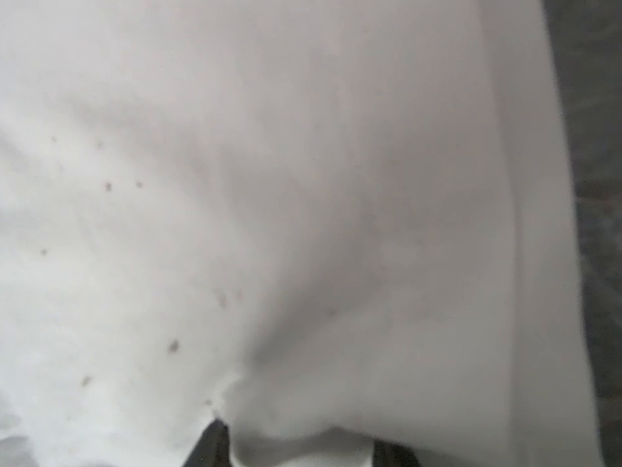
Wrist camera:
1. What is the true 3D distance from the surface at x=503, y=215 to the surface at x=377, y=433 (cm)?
5.0 cm
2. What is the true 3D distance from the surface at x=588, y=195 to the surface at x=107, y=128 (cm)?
8.5 cm
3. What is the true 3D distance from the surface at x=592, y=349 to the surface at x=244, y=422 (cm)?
7.1 cm
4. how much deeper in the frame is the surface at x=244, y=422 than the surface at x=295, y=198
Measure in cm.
2.0 cm
